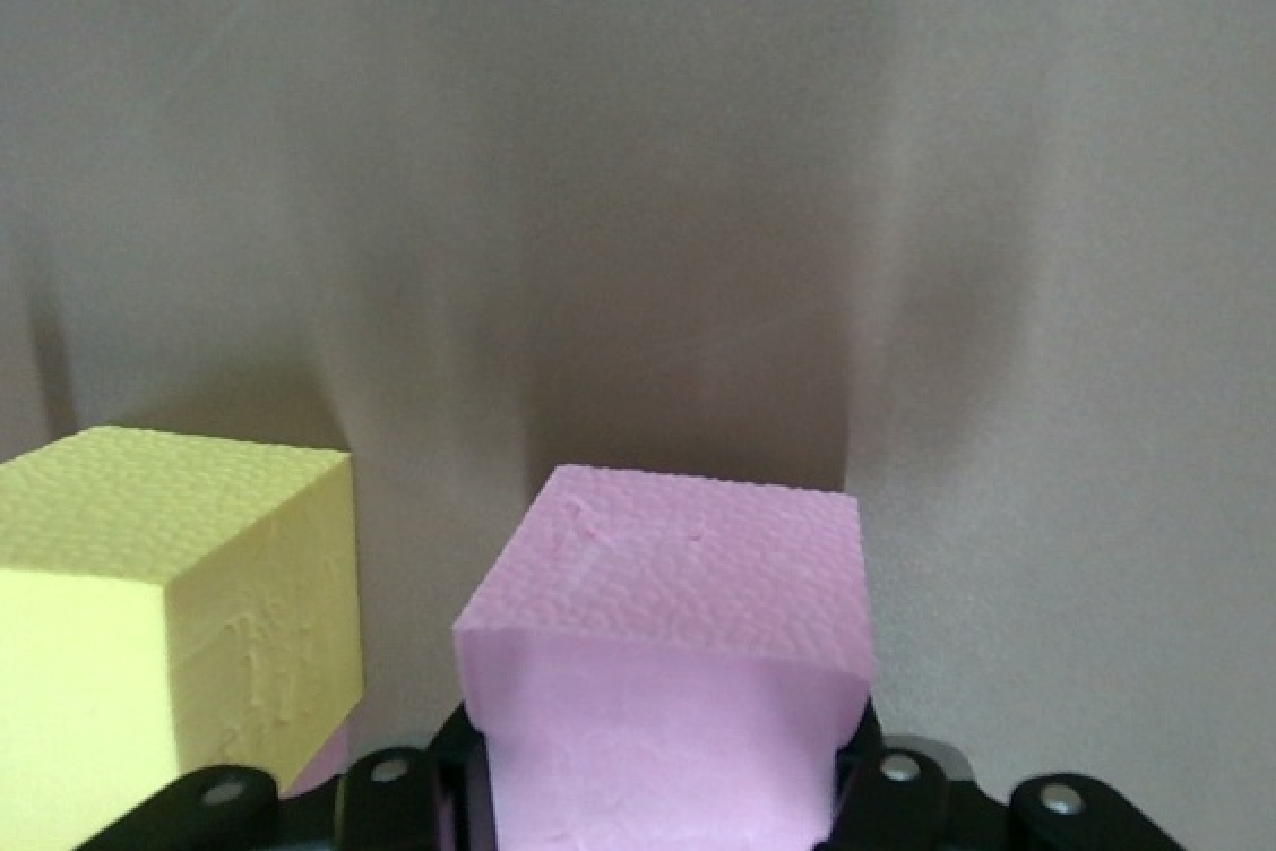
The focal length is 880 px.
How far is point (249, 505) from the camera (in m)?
0.166
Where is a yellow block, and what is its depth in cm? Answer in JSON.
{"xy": [177, 569], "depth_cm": 14.3}
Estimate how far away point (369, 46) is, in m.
0.168
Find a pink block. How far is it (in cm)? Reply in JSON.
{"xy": [666, 659], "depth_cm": 11.9}
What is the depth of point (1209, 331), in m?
0.169
